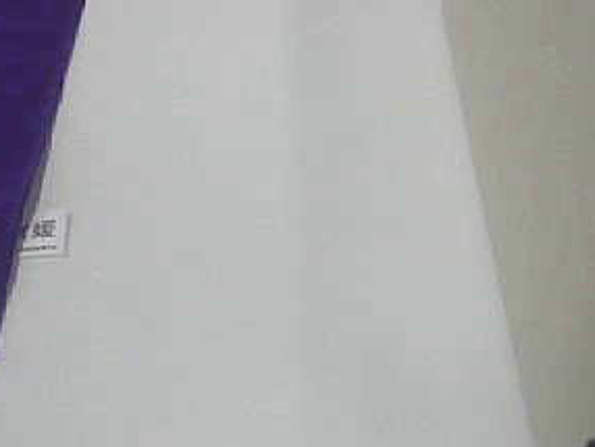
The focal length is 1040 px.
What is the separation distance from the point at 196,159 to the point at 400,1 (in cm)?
16.7

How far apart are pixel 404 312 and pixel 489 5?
0.132m

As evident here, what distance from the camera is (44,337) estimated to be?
1.386ft

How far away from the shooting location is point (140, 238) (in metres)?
0.460

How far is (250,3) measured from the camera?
57.5 cm

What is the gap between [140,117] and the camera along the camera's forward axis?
0.511 metres

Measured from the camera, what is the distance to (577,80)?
1.018 feet

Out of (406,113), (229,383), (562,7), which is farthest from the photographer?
(406,113)

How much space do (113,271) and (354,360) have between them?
4.38 inches

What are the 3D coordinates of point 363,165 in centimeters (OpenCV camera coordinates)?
(3.1, -2.8, 49.8)

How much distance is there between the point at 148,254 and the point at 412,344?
12.1cm

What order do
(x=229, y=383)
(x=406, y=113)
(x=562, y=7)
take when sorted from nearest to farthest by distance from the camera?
1. (x=562, y=7)
2. (x=229, y=383)
3. (x=406, y=113)

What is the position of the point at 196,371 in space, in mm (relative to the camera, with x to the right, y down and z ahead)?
(-41, 59, 416)

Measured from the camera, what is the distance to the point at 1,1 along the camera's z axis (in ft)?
1.835

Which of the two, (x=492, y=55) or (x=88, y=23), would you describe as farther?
(x=88, y=23)

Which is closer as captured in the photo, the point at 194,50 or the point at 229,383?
the point at 229,383

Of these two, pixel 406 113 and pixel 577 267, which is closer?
pixel 577 267

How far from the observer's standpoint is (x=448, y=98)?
53.4 cm

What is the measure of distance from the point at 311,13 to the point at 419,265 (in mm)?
181

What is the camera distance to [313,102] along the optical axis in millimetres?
525

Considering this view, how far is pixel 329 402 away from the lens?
0.410 m

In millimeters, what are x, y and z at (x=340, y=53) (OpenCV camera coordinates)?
(22, -90, 552)

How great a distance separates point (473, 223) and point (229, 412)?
150 millimetres
